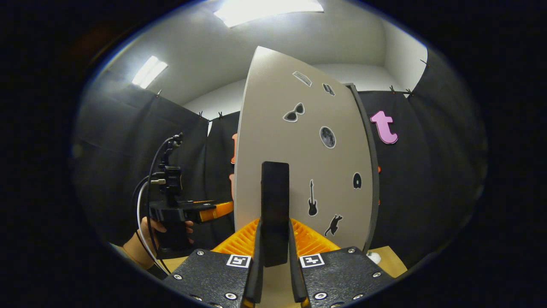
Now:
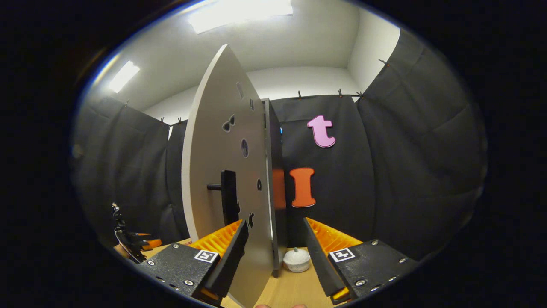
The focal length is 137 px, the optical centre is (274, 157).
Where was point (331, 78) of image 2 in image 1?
[373, 76]
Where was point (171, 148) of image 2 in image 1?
[211, 144]
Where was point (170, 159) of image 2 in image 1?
[213, 155]
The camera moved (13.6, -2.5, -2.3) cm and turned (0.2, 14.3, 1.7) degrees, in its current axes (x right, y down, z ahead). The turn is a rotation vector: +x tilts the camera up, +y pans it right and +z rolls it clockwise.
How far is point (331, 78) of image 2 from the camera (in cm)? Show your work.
Same point in image 1: (373, 76)
Lens distortion: too large to triangulate
Depth by eye ≈ 147.7 cm
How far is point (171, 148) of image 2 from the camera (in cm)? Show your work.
Same point in image 1: (211, 144)
Lens distortion: too large to triangulate
Depth by eye ≈ 102.3 cm
